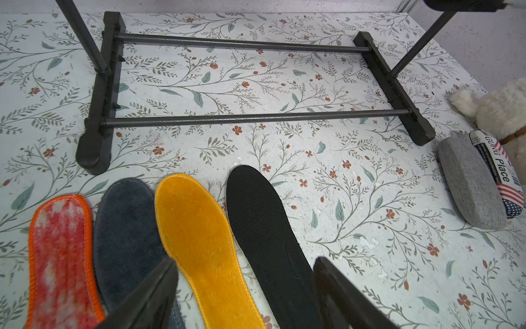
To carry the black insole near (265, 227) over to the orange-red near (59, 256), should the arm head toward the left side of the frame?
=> yes
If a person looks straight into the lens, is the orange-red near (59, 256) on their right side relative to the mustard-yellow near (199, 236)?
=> yes
